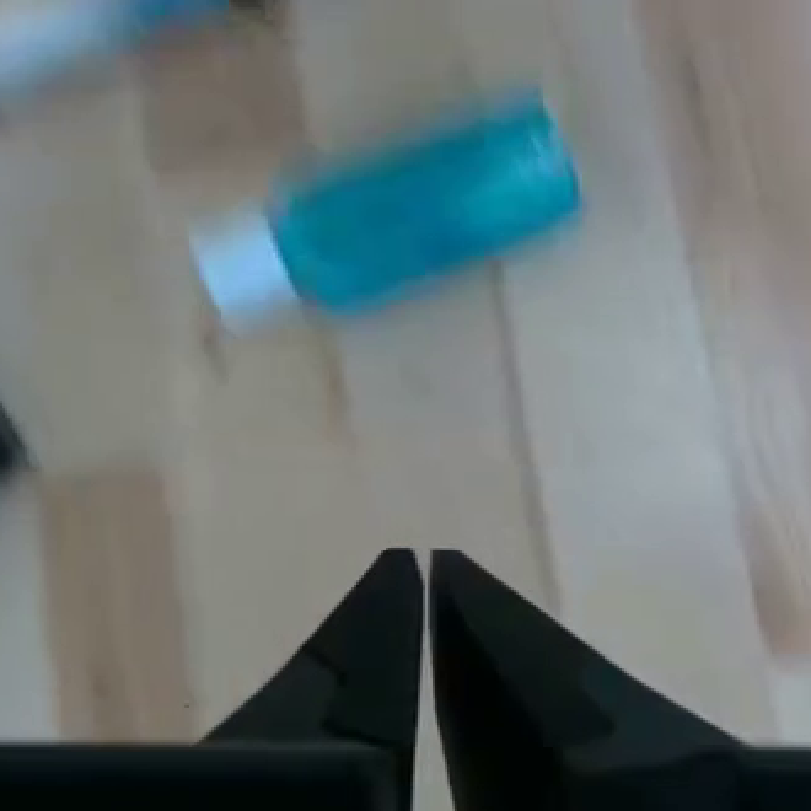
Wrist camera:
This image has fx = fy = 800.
### If the white cap at 239,261 tows the bottle at 382,222 behind it, which way is the pair heading in the image, right or left?
1: left 2: right
1

### If x increases rightward in the image, is the image x of the white cap at 239,261 minus the image x of the bottle at 382,222 negative or positive?
1: negative 2: positive
1

